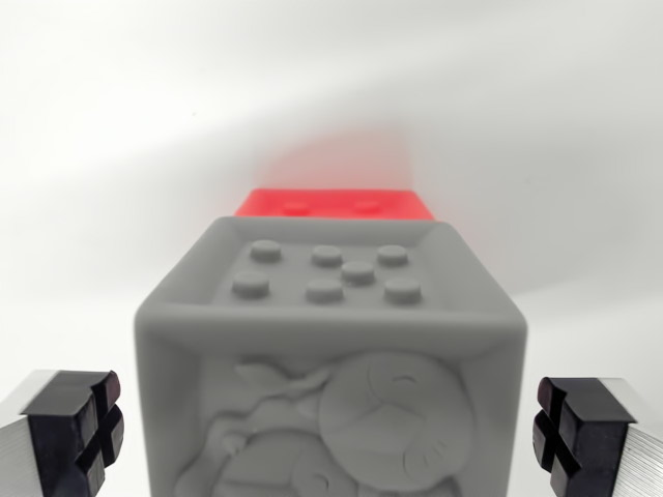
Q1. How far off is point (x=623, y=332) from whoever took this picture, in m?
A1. 0.187 meters or so.

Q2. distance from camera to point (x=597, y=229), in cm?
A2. Looks like 17.6 centimeters.

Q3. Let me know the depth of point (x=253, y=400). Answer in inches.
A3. Around 3.0 inches.

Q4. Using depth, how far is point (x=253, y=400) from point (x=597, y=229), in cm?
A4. ~14.3 centimeters

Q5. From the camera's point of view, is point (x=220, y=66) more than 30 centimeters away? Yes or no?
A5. no

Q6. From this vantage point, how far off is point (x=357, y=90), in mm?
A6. Maybe 163 millimeters.

